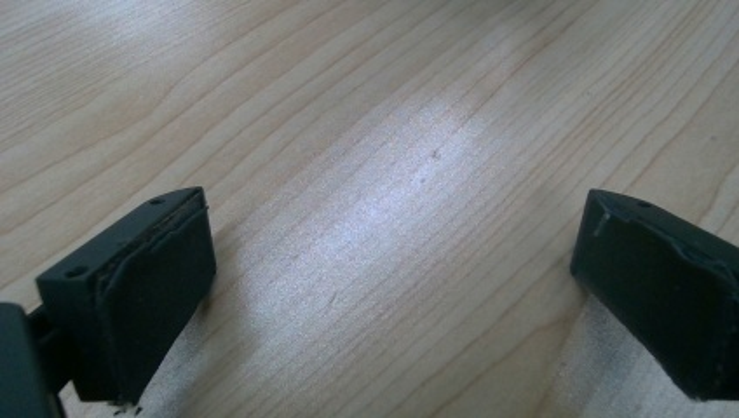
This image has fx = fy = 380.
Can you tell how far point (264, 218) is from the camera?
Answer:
About 103 millimeters
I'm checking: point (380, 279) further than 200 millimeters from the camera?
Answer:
No
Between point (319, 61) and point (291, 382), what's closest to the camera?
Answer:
Point (291, 382)
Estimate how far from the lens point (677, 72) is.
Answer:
About 125 millimeters
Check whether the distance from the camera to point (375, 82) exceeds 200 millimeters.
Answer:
No
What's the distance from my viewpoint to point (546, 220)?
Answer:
About 104 millimeters
